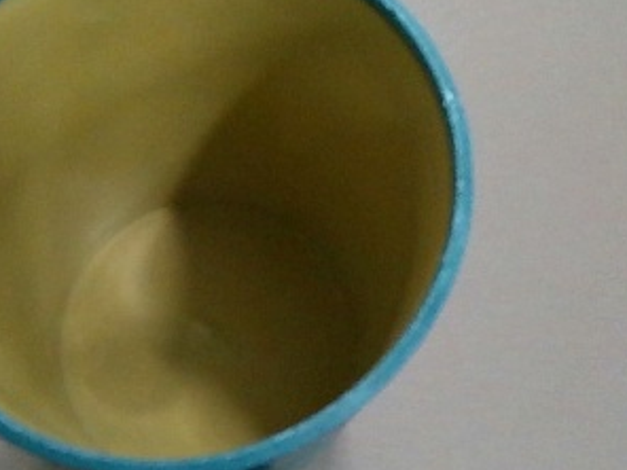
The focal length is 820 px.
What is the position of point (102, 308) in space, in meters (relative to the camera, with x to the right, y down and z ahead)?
(-0.049, 0.017, 0.189)

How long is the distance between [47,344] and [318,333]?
0.204ft

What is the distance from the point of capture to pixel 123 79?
0.142 m

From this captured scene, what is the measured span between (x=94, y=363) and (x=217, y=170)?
52 millimetres

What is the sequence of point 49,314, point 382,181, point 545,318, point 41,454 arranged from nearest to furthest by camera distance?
point 41,454
point 382,181
point 49,314
point 545,318

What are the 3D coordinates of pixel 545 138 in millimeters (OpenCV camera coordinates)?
(72, -30, 265)

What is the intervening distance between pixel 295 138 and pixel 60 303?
0.068 meters

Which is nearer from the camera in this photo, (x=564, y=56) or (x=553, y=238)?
(x=553, y=238)

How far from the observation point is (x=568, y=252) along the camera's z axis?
0.821 ft

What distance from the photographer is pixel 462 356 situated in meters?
0.231

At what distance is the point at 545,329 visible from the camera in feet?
0.784

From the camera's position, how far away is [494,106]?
26.6cm

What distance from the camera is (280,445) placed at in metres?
0.101

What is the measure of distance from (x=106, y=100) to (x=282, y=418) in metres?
0.082

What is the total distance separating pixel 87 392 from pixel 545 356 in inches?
5.05

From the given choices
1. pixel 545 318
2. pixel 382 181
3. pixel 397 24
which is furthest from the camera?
pixel 545 318

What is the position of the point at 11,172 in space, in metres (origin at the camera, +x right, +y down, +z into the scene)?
(-0.052, -0.011, 0.137)

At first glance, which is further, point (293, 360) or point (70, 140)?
point (293, 360)

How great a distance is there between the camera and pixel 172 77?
14.6 cm

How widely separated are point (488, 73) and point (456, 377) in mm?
102

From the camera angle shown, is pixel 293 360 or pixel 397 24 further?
pixel 293 360

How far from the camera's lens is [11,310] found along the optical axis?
14.9cm

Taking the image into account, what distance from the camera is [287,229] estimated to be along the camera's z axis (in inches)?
7.85
